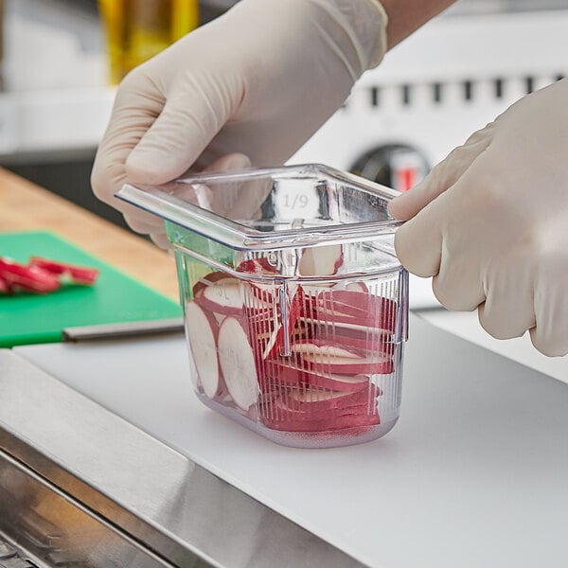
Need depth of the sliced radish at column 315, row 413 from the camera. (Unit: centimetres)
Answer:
Approximately 76.0 cm.
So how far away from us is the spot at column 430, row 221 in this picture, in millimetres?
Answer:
Approximately 725 mm.
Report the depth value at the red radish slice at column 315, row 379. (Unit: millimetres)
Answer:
Approximately 750 mm.
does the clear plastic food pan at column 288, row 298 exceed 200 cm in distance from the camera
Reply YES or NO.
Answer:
NO
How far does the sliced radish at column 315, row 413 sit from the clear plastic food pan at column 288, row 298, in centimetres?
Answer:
They're about 5.3 cm apart.
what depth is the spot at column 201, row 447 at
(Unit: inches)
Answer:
30.6 in, roughly.
